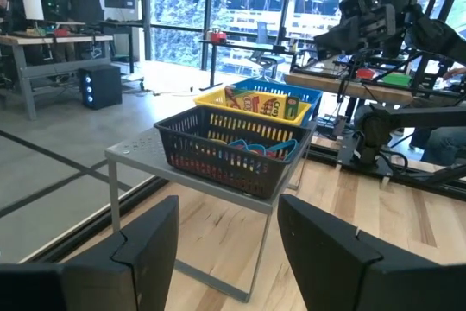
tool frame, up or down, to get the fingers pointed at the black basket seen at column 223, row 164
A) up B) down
B) down
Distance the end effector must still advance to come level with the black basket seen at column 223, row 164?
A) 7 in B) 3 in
A) 7 in
